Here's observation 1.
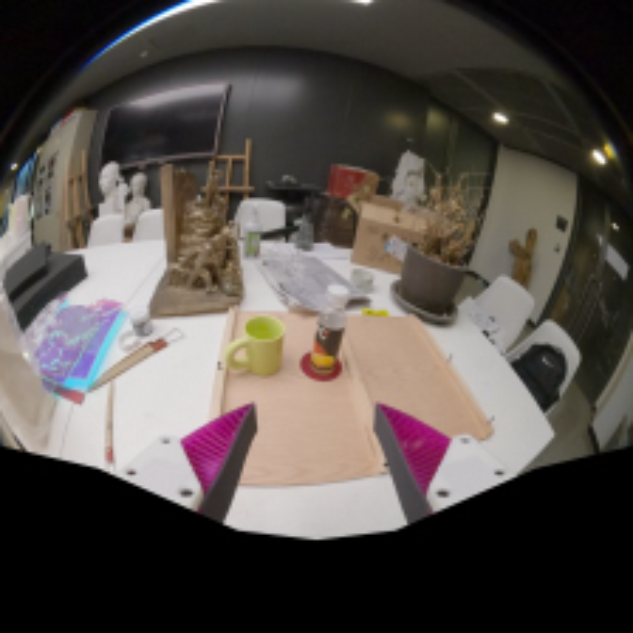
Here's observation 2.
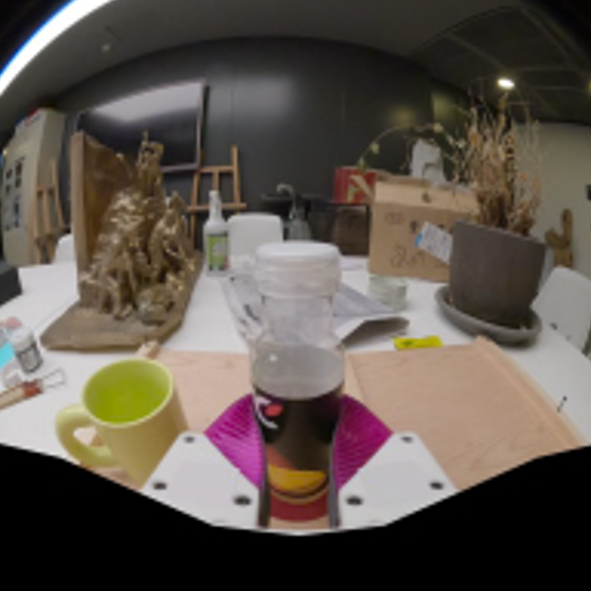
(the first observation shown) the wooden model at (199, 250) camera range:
64 centimeters
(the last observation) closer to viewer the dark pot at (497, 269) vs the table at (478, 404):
the table
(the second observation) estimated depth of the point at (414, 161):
187 centimeters
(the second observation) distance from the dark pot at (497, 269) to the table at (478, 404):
24 centimeters
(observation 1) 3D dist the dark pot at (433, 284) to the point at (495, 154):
418 centimeters
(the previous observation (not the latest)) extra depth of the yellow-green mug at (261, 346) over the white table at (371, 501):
14 centimeters
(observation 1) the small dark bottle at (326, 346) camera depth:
46 centimeters
